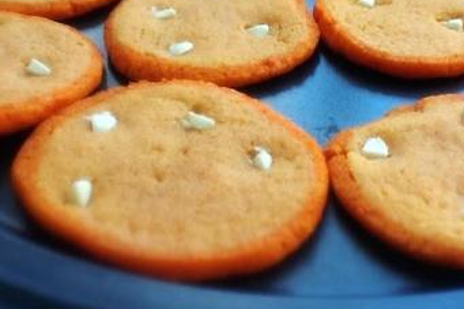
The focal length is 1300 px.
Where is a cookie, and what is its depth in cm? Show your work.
Pixel: (174, 180)
Edge pixels: (14, 166), (327, 191)
Size in pixels = sqrt((327 - 14)**2 + (191 - 166)**2) = 314 px
Physical size ~ 7.3 cm
Distance = focal length * physical size / size in pixels = 1300 * 7.3 / 314 = 30.2 cm
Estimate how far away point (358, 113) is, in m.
0.342
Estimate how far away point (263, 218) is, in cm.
29.3
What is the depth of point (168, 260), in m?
0.281
